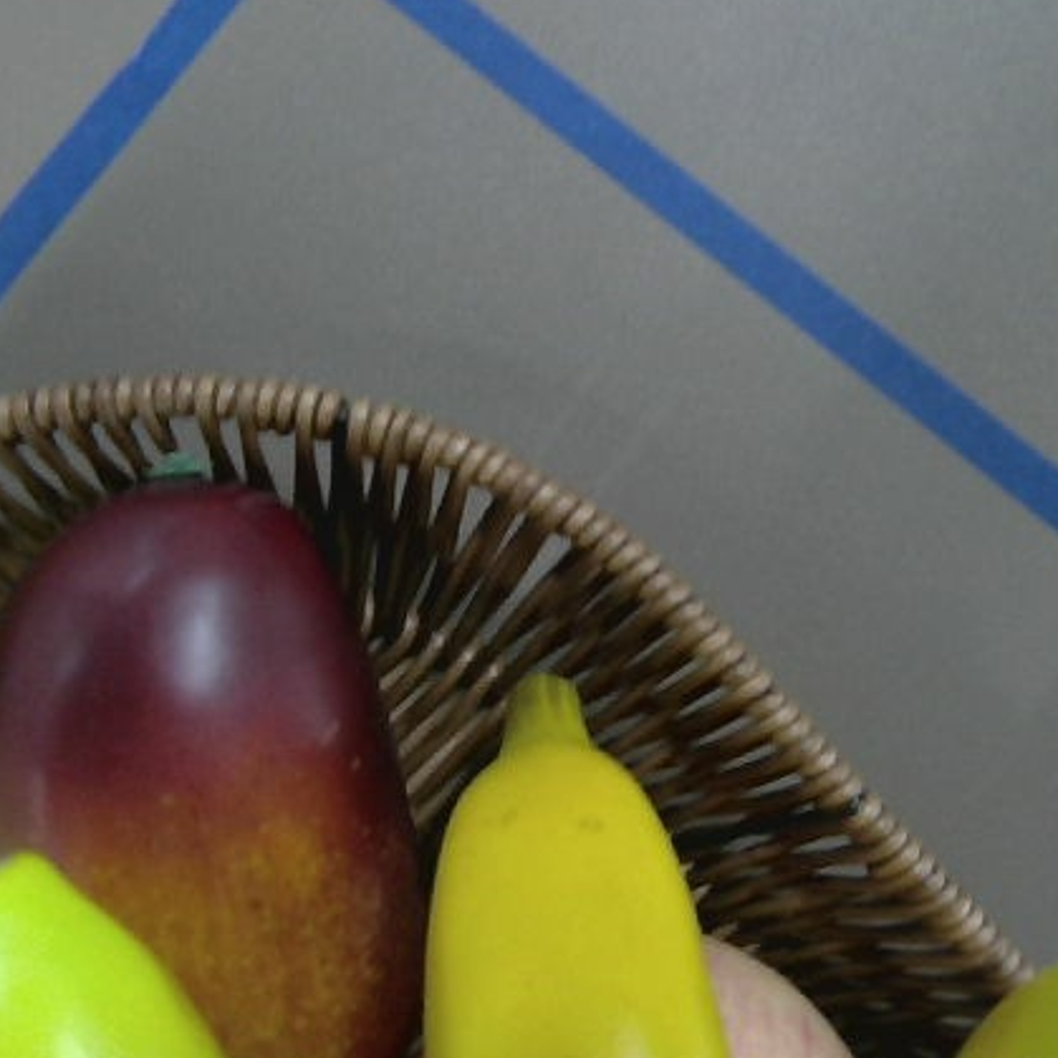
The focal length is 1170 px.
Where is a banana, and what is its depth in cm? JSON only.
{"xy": [566, 968], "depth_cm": 12.7}
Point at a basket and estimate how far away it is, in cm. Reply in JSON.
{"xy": [483, 576], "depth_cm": 20.0}
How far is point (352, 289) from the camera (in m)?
0.22
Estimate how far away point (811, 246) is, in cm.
22.2
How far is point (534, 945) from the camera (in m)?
0.13
